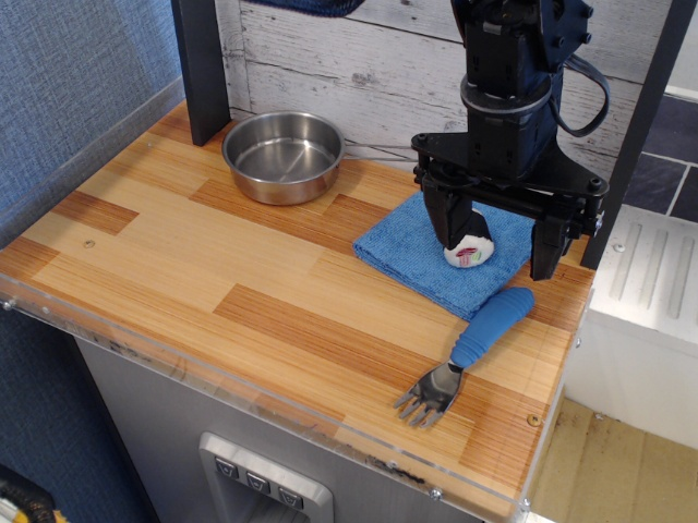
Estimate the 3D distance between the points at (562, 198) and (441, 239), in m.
0.078
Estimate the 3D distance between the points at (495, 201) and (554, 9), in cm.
11.0
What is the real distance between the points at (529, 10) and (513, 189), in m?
0.097
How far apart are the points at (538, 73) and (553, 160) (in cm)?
5.3
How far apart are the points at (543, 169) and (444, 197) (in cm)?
5.4
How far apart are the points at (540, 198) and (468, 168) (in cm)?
4.0
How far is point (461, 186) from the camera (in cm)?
35.1
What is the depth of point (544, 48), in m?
0.267
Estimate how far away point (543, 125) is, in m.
0.317
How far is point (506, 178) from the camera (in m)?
0.319
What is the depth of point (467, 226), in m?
0.390
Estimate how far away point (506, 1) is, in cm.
27.7
